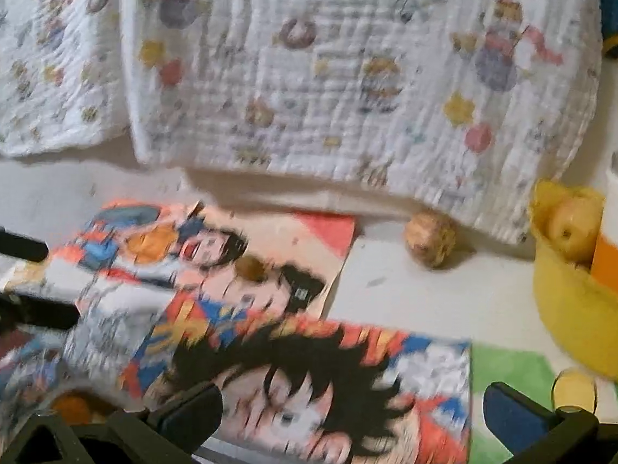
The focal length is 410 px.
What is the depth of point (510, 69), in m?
0.288
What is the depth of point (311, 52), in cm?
32.8
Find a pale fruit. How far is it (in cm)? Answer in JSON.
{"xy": [573, 229], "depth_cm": 29.7}
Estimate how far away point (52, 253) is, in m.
0.398
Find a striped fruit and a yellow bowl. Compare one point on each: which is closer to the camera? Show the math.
Striped fruit: at (431, 240), depth ~ 38.4 cm
Yellow bowl: at (614, 343), depth ~ 24.2 cm
Depths: 24.2 < 38.4
Answer: yellow bowl
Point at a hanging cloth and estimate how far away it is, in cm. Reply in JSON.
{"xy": [348, 50], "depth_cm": 32.2}
